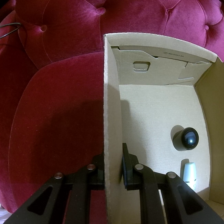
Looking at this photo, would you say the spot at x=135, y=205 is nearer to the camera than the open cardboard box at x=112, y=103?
no
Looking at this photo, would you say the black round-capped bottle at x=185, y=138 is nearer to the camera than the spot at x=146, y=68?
yes
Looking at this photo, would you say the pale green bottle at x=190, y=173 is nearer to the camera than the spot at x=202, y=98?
yes
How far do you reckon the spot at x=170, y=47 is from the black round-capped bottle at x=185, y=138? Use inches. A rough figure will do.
6
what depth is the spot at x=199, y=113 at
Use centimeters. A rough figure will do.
18
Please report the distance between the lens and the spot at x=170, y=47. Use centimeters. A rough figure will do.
12
